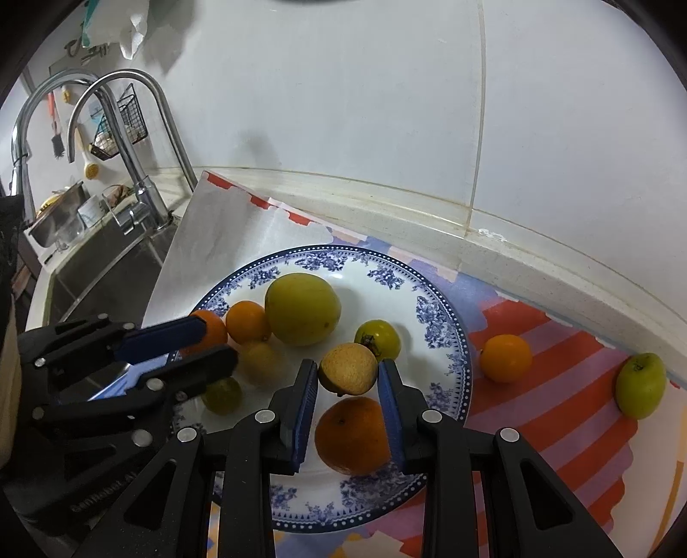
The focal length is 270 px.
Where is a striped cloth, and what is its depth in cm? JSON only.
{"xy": [557, 342], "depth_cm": 15.1}
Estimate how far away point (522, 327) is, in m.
0.17
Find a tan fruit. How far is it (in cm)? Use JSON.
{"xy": [348, 368], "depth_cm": 11.3}
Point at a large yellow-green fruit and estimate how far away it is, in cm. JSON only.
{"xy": [303, 308], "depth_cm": 15.7}
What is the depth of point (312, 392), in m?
0.10
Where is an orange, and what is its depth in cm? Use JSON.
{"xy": [352, 435], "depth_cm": 11.0}
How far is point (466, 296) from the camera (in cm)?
18.9
